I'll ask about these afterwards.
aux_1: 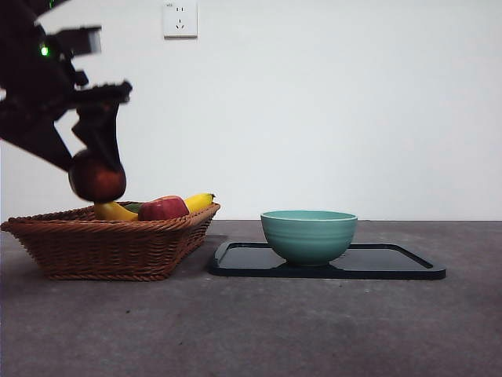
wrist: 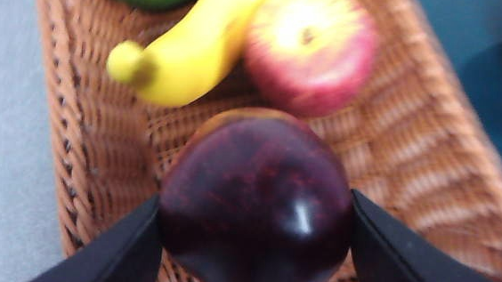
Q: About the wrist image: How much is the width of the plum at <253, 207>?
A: 5.0 cm
